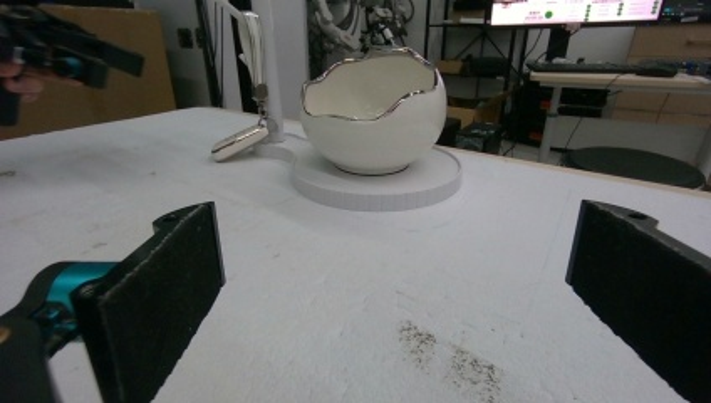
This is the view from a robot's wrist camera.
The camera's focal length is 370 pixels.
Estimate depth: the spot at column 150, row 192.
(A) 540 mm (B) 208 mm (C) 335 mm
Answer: C
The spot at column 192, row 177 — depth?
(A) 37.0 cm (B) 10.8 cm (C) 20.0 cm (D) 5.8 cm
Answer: A
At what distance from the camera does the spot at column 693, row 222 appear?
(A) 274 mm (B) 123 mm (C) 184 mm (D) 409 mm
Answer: A
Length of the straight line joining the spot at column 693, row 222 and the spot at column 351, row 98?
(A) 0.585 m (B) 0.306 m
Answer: B
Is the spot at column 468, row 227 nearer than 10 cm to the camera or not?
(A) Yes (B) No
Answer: B
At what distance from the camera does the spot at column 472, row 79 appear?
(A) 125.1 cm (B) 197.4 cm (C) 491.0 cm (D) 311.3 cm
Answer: D
